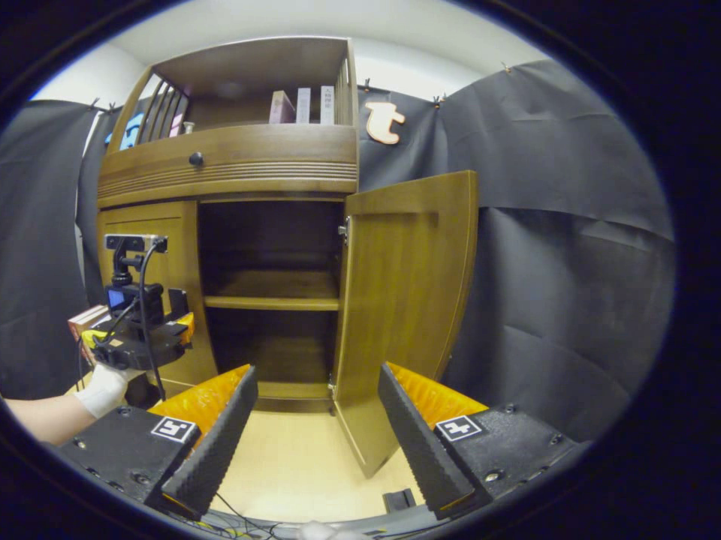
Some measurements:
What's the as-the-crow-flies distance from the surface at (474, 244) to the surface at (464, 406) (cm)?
11.2 cm

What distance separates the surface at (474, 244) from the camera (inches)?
5.9 in

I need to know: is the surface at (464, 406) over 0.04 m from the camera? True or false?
true

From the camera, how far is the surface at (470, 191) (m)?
0.141 m

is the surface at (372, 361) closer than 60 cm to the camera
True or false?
true

